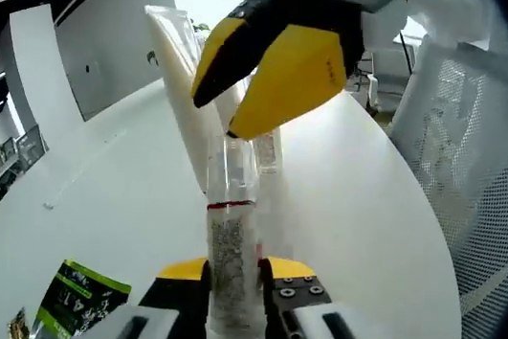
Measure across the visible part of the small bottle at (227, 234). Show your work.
True size ≈ 2.5 cm
Edge pixels: (208, 235), (257, 233)
Size in pixels = √((257 − 208)² + (235 − 233)²) = 49 px
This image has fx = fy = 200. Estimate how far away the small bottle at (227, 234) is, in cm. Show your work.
Depth = focal length × true size / size in pixels = 200 × 2.5 / 49 = 10.2 cm
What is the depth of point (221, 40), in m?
0.081
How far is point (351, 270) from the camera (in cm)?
11.8
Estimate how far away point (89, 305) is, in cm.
12.2
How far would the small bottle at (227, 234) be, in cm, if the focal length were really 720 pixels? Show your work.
Depth = focal length × true size / size in pixels = 720 × 2.5 / 49 = 36.7 cm
